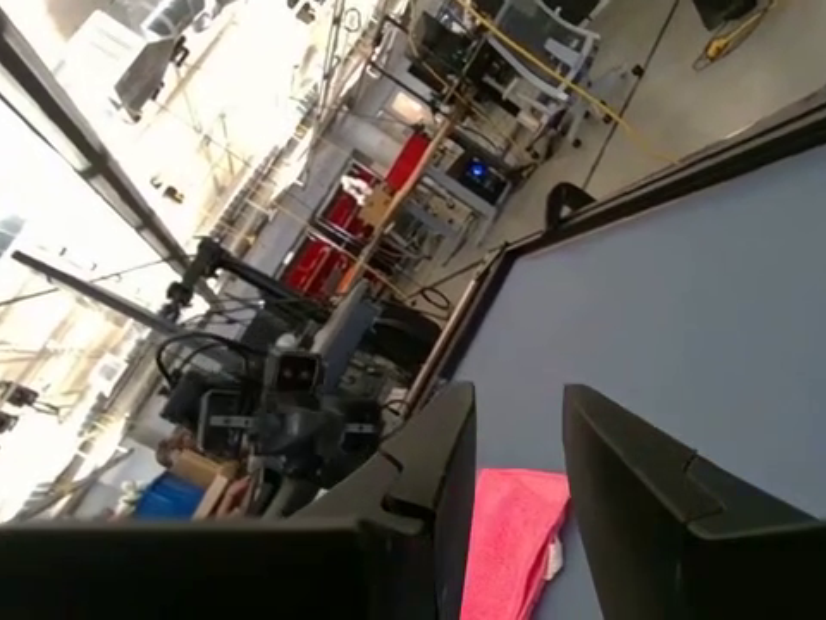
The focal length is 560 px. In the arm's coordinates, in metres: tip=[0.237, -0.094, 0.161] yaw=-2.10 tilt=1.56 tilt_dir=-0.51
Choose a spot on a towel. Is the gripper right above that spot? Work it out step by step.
Towel: at (513, 519)
Where the gripper would land: right of the picture
Error right in the picture ~ -0.177 m
Error up in the picture ~ 0.225 m
Picture right, in the arm's axes = (cos(yaw), sin(yaw)) = (cos(-2.10), sin(-2.10)) = (-0.505, -0.863)
Picture up, in the arm's axes = (-sin(yaw), cos(yaw)) = (0.863, -0.505)
Move = error right * picture right + error up * picture up = -0.177 * (-0.505, -0.863) + 0.225 * (0.863, -0.505) = (0.284, 0.039) m
New position = tip + move = (0.237, -0.094) + (0.284, 0.039) = (0.521, -0.055) m
Length of the move = sqrt(0.284**2 + 0.039**2) = 0.287 m
Lined up (within 0.02 m)? 0.287 >= 0.02, so no
